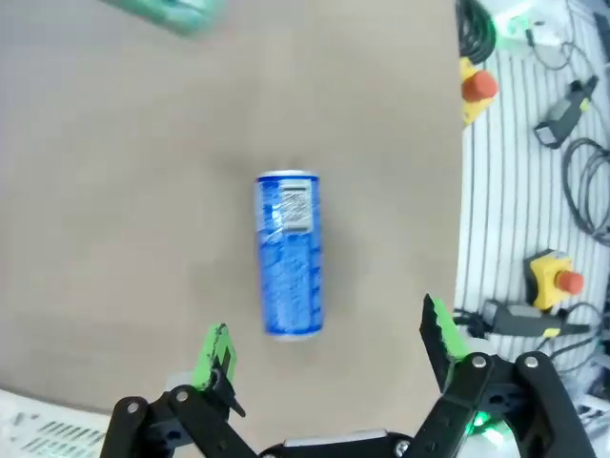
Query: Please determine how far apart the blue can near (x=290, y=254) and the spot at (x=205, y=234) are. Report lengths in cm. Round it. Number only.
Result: 9
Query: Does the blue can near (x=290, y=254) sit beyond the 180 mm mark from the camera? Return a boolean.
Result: true
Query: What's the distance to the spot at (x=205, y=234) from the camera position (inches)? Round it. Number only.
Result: 12
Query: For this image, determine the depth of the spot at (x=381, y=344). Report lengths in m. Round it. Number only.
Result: 0.33
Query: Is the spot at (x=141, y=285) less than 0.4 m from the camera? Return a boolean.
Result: true
